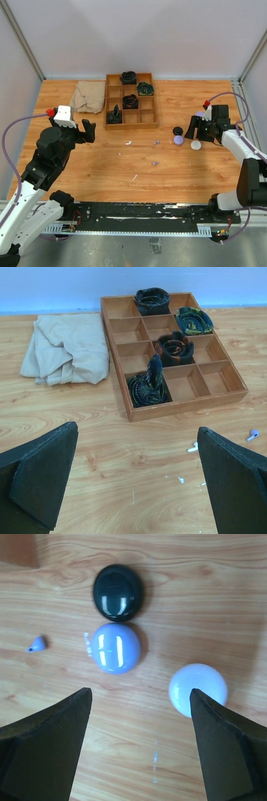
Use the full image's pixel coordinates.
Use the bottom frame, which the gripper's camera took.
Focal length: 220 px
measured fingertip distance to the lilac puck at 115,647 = 6.4 centimetres
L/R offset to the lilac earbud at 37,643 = 11.9 centimetres to the left
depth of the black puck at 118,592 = 18.2 centimetres
